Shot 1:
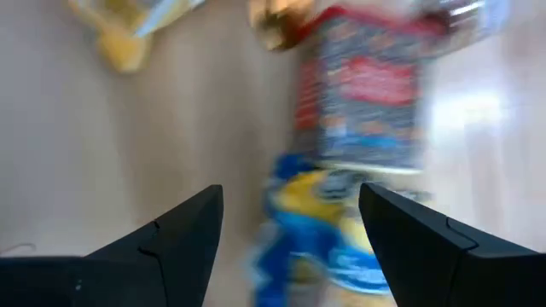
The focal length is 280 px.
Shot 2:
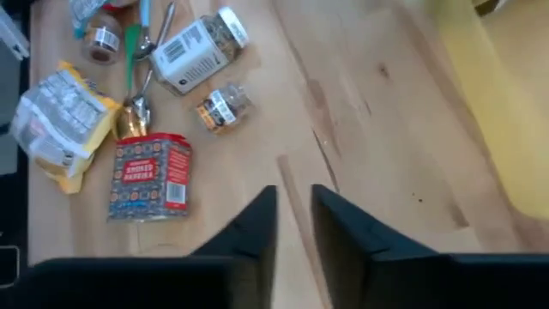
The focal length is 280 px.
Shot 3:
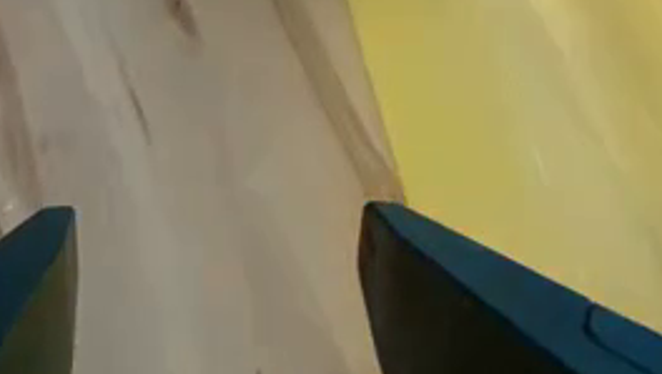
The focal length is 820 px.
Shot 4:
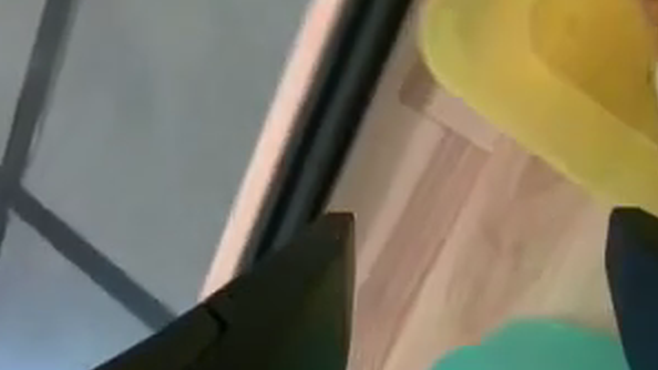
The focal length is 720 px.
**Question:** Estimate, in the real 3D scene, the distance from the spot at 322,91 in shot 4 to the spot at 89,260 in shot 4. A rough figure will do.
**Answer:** Measured in 3D, the distance from the spot at 322,91 in shot 4 to the spot at 89,260 in shot 4 is 142 centimeters.

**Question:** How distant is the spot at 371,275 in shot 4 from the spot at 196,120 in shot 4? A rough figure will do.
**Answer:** The estimated distance from the spot at 371,275 in shot 4 to the spot at 196,120 in shot 4 is 112 centimeters.

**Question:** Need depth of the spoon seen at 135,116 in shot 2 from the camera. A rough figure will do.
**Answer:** Along the camera's viewing axis, the spoon seen at 135,116 in shot 2 is 32 centimeters out.

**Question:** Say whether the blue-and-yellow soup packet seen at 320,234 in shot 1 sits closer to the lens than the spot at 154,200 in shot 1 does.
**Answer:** Yep

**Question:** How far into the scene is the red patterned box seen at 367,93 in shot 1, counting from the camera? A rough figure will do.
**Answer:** Measured from the camera, the red patterned box seen at 367,93 in shot 1 is 14 centimeters away.

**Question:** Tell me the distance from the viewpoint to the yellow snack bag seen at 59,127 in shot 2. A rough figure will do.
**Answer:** The distance from the camera to the yellow snack bag seen at 59,127 in shot 2 is 31 centimeters.

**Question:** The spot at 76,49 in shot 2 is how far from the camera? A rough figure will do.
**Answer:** The distance from the camera to the spot at 76,49 in shot 2 is 40 centimeters.

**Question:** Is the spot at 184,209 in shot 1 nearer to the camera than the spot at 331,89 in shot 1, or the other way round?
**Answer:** Of the spot at 184,209 in shot 1 and the spot at 331,89 in shot 1, the one nearer the lens is the spot at 184,209 in shot 1.

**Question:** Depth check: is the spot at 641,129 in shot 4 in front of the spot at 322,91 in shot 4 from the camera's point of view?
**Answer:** Yep

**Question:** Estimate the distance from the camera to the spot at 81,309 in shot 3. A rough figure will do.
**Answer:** Measured from the camera, the spot at 81,309 in shot 3 is 22 centimeters away.

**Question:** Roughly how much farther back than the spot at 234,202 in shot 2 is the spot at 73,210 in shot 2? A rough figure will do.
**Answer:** With the spot at 234,202 in shot 2 set to zero depth, the spot at 73,210 in shot 2 sits at 5 centimeters.

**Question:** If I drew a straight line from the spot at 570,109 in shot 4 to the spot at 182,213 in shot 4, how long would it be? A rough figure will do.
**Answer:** Measured in 3D, the distance from the spot at 570,109 in shot 4 to the spot at 182,213 in shot 4 is 125 centimeters.

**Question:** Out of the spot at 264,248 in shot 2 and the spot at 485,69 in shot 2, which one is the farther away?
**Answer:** Given the spot at 264,248 in shot 2 and the spot at 485,69 in shot 2, the farther one from the lens is the spot at 485,69 in shot 2.

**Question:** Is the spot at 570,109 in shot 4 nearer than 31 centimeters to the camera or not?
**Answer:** Yep

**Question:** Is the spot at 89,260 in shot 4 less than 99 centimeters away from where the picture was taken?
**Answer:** Nope

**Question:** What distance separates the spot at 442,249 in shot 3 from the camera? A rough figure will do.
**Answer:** The range from the camera to the spot at 442,249 in shot 3 is 10 centimeters.

